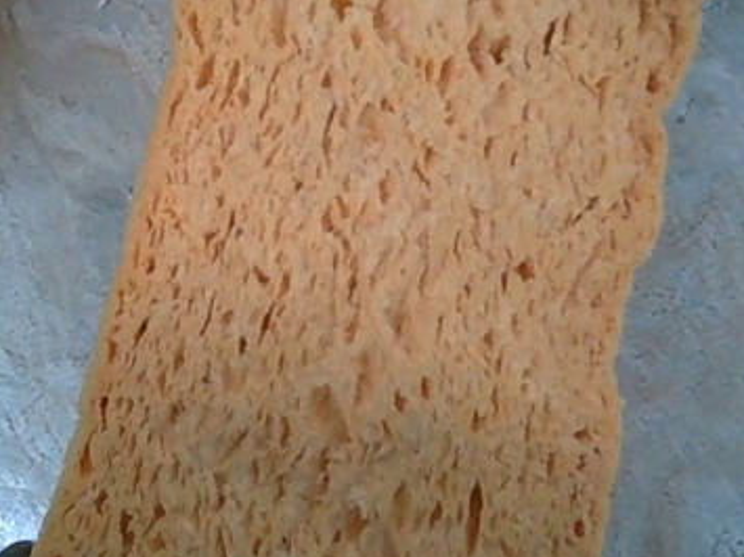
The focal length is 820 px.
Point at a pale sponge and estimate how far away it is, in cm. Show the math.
Position in the image: (372, 304)
Edges: (124, 261), (613, 359)
Size in the image = √((613 - 124)² + (359 - 261)²) = 499 px
Actual size ≈ 4.4 cm
Distance = focal length × actual size / size in the image = 820 × 4.4 / 499 = 7.2 cm
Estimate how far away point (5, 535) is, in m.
0.108
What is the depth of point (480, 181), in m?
0.074
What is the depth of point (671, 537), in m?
0.104
